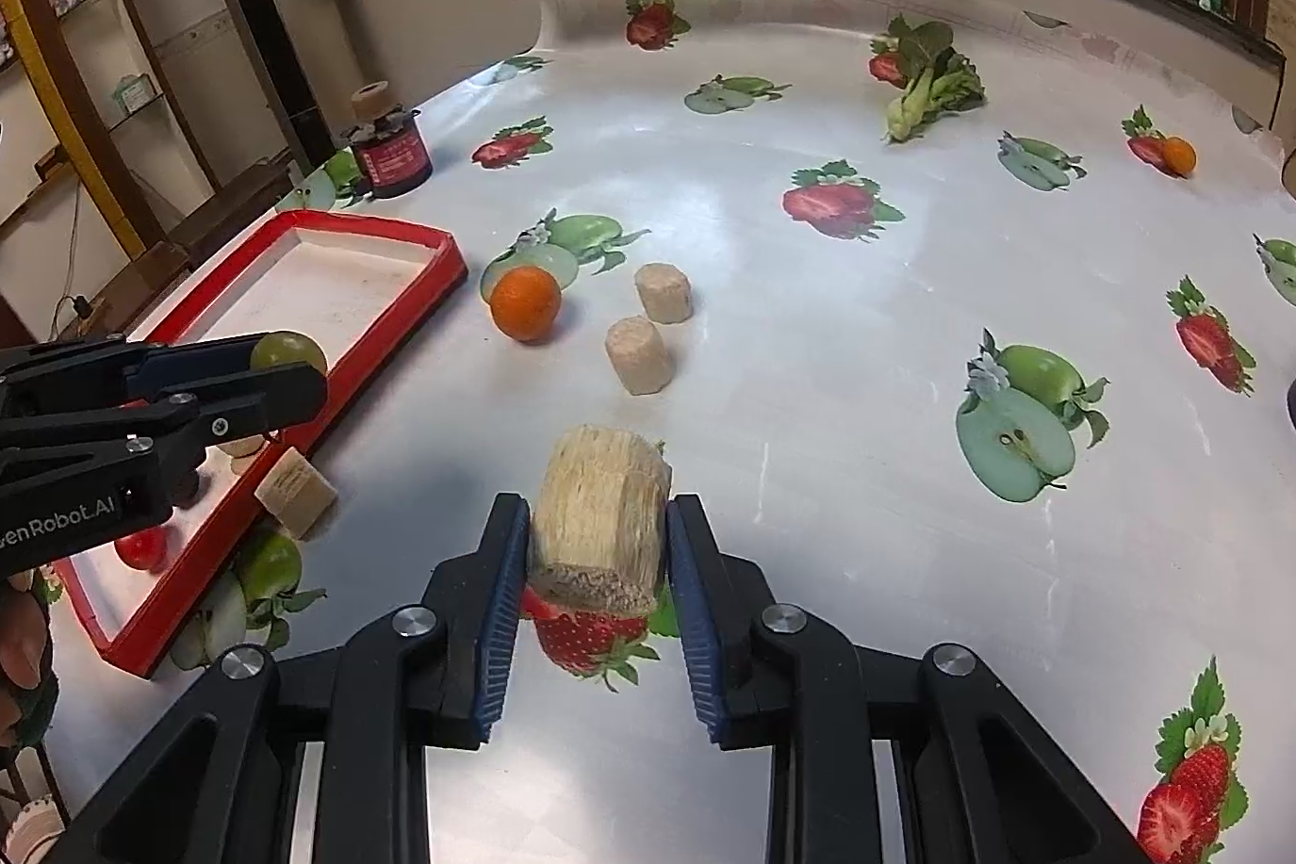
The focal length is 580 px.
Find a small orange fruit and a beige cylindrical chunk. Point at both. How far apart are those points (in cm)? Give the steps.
Small orange fruit: at (528, 298), depth ≈ 27.2 cm
Beige cylindrical chunk: at (596, 519), depth ≈ 11.0 cm
Gap across the image ≈ 6.8 cm
Depth gap = 27.2 − 11.0 = 16.2 cm
Total distance = √(gap across the image² + depth gap²) = √(6.8² + 16.2²) = 17.6 cm
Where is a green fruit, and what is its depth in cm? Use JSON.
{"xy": [1014, 447], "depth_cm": 19.4}
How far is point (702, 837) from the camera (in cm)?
13.1
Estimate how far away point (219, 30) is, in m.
1.598
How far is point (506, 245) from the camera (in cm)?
35.8
